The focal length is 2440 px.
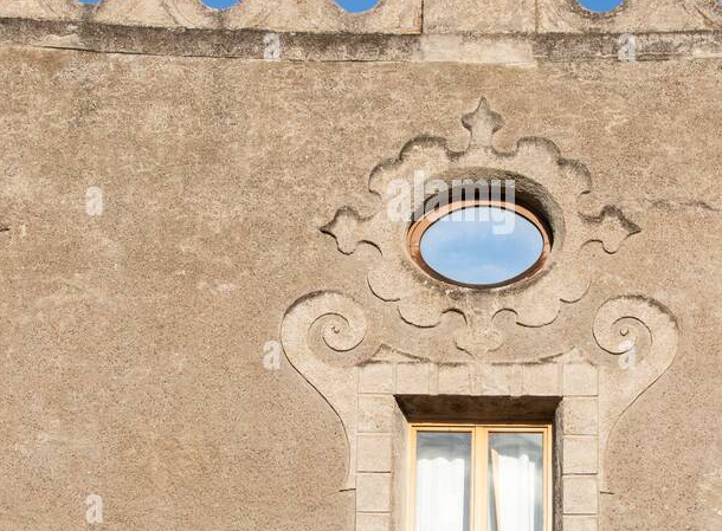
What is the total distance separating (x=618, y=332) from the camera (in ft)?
42.0

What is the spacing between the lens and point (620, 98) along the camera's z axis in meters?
13.3

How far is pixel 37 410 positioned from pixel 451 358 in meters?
2.19

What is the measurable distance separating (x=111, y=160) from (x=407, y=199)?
1.63 metres

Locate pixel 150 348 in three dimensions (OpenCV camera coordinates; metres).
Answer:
(-1.11, 0.44, 12.96)

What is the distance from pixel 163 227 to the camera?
13219 mm

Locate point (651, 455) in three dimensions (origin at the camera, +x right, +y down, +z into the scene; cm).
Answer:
(150, 98, 1257)

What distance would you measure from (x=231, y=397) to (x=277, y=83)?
1856 millimetres

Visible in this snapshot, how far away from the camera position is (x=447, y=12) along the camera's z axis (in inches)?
539

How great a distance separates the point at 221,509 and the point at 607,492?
1.98m

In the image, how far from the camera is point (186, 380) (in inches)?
507

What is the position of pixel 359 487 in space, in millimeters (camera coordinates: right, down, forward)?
(-9, 1147, 12606)

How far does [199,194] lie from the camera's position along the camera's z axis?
1327cm

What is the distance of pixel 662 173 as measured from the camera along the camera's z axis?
517 inches

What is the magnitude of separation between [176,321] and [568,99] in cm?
246

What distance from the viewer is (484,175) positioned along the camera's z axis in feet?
43.3

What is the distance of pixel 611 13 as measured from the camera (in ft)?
44.8

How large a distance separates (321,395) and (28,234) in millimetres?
1847
